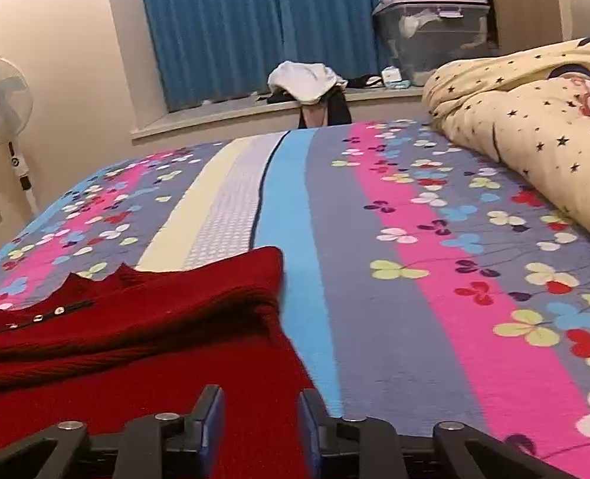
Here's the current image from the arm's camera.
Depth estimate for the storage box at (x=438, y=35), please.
~2.009m.
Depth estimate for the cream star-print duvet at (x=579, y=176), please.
~0.635m.
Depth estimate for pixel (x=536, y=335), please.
~0.425m.
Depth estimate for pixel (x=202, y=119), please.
~2.146m.
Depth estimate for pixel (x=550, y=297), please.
~0.490m.
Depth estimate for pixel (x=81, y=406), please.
~0.389m.
